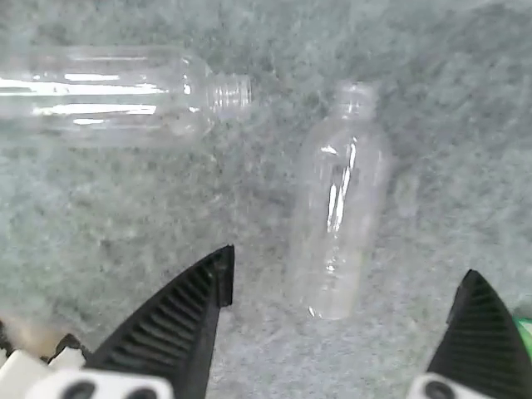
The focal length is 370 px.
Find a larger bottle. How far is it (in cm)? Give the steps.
Pixel: (346, 154)
Edge pixels: (298, 194), (382, 207)
Size in pixels = √((382 − 298)² + (207 − 194)²) = 85 px
Physical size ≈ 4.8 cm
Distance from the camera = focal length × physical size / size in pixels = 370 × 4.8 / 85 = 20.9 cm
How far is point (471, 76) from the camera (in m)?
0.185
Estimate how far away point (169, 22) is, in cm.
17.6
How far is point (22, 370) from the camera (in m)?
0.225
